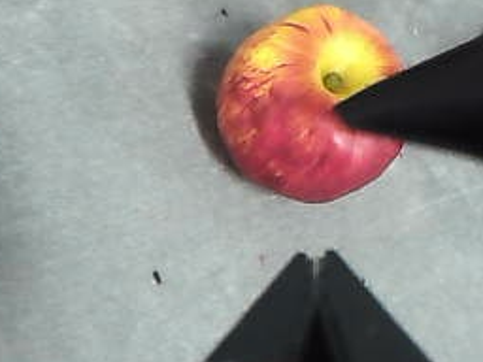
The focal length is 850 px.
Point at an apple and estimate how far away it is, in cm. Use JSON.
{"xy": [310, 59], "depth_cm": 31.2}
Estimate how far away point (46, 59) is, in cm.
33.5
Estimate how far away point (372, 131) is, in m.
0.28
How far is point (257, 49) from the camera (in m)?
0.32
